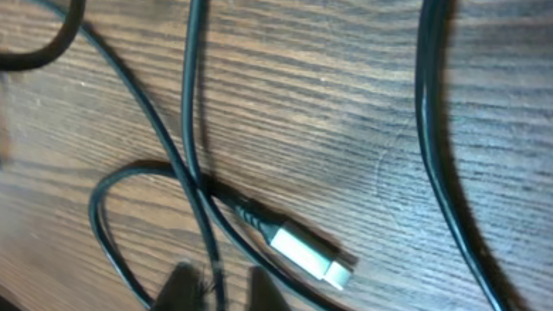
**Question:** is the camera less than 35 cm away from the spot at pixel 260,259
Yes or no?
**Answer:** yes

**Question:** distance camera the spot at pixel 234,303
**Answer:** 21.2 cm

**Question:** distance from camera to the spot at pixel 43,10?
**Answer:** 17.8 cm

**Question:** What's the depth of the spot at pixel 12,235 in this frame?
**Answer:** 32.3 cm

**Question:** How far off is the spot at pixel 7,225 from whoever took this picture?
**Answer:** 31.8 cm

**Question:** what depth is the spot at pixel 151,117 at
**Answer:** 17.3 cm

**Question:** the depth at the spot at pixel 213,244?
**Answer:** 19.4 cm

